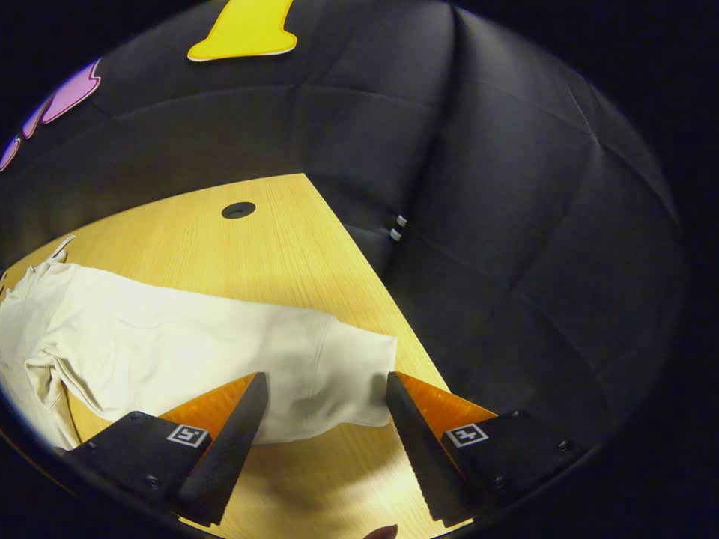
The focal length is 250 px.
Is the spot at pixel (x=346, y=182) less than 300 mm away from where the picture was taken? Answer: no
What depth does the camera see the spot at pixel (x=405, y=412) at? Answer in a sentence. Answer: The range from the camera to the spot at pixel (x=405, y=412) is 100 mm.
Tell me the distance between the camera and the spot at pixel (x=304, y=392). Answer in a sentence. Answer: The range from the camera to the spot at pixel (x=304, y=392) is 145 mm.
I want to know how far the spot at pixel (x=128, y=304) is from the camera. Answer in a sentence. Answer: The distance between the lens and the spot at pixel (x=128, y=304) is 166 mm.
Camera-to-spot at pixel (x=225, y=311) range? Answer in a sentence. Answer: Relative to the camera, the spot at pixel (x=225, y=311) sits at a depth of 189 mm.
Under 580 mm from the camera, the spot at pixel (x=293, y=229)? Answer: yes
